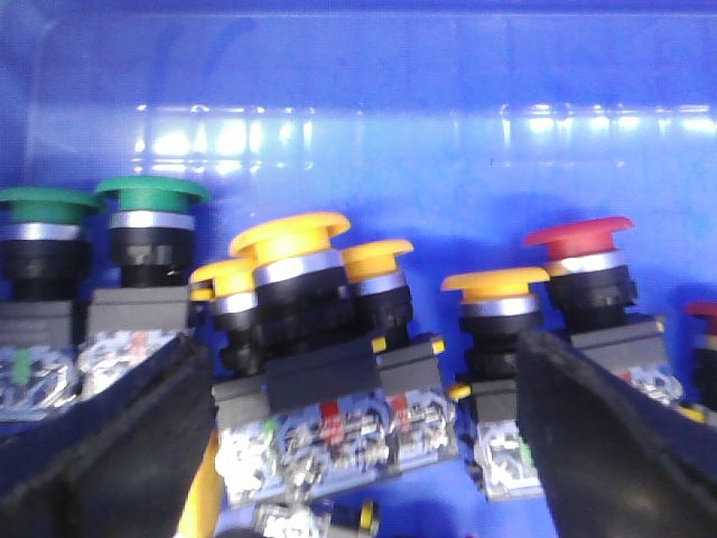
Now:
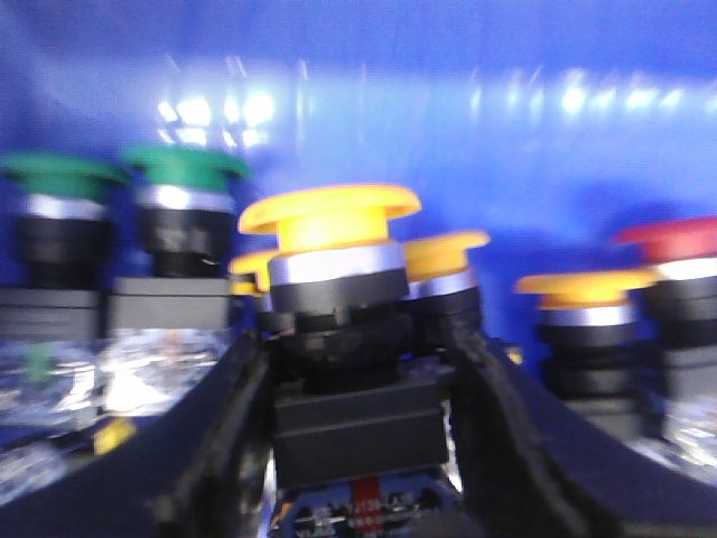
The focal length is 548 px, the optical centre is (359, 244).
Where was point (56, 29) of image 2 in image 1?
[40, 84]
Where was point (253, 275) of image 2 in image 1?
[211, 281]
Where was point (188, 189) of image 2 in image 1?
[154, 212]
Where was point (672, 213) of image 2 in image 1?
[574, 217]
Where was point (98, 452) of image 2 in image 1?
hidden
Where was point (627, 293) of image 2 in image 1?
[534, 285]
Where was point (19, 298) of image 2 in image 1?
[6, 310]
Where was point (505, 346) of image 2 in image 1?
[431, 336]
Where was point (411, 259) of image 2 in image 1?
[349, 262]
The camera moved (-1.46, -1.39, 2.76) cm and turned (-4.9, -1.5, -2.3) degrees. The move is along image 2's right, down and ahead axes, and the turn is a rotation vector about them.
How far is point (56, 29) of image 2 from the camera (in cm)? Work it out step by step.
Match in image 1: (40, 84)
Lens distortion: small
With the camera's turn undone = (40, 84) rotated by (4.9, 1.5, 2.3) degrees = (57, 22)
Shift in y = 22 - 29 = -7 px, too small to triangulate
Estimated depth ≈ 19.5 cm
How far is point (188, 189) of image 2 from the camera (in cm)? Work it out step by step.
Match in image 1: (154, 212)
Lens distortion: small
With the camera's turn undone = (154, 212) rotated by (4.9, 1.5, 2.3) degrees = (171, 157)
Shift in y = 157 - 189 = -32 px
Pixels from centre = 157 - 244 = -87 px
Depth = (focal length * move down - pixels from centre * move ahead) / shift = (548 * (-1.39) - (-87) * 2.76) / (-32) = (-761.72 - (-240.12)) / (-32) = -521.6 / (-32) = 16.3 cm
